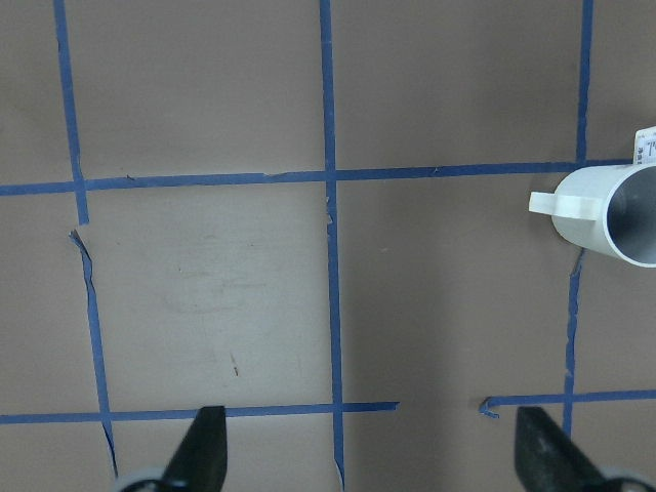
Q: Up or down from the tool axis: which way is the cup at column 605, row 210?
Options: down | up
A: up
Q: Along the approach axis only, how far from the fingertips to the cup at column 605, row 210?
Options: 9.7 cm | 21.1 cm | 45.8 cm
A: 21.1 cm
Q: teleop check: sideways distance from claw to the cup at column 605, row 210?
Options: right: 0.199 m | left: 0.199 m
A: right: 0.199 m
